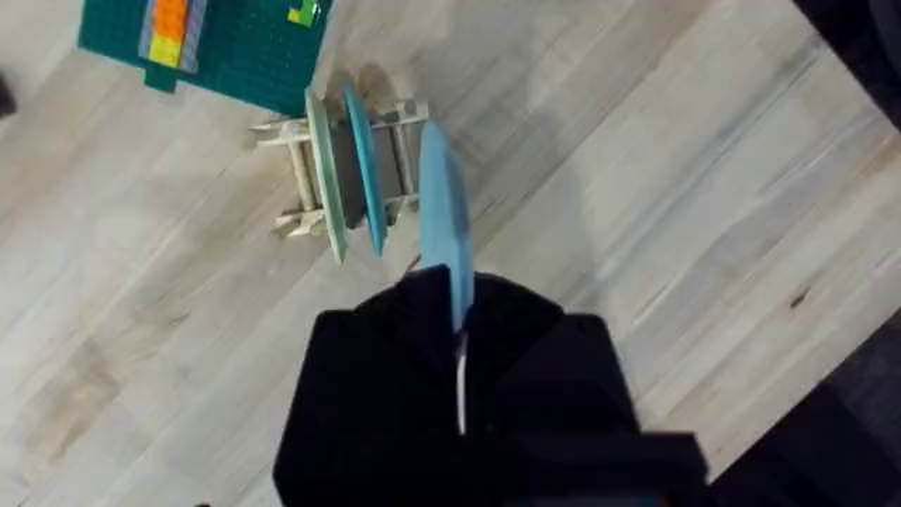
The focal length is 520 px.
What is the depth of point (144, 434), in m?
0.42
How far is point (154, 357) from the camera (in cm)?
41.2
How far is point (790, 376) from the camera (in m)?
0.46
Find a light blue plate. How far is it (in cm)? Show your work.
Pixel: (361, 127)
Opposite edges: (353, 88), (382, 244)
Apparent size = sqrt((382 - 353)^2 + (244 - 88)^2) = 159 px
Real size: about 9.1 cm
Distance = focal length * real size / apparent size = 520 * 9.1 / 159 = 29.8 cm
